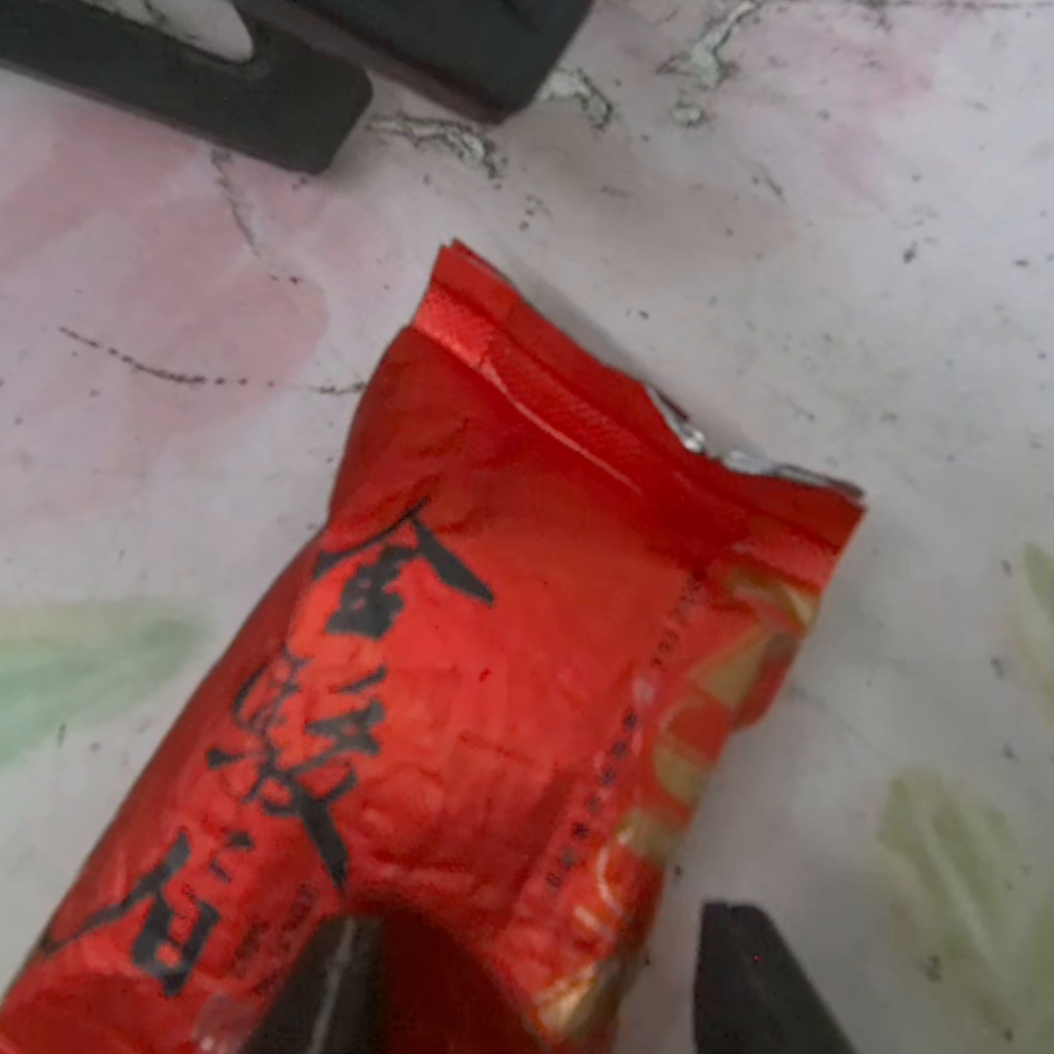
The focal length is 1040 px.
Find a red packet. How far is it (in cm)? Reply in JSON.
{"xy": [497, 669], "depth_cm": 9.8}
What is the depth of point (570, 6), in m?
0.09
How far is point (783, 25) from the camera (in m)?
0.16
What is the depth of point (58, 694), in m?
0.13
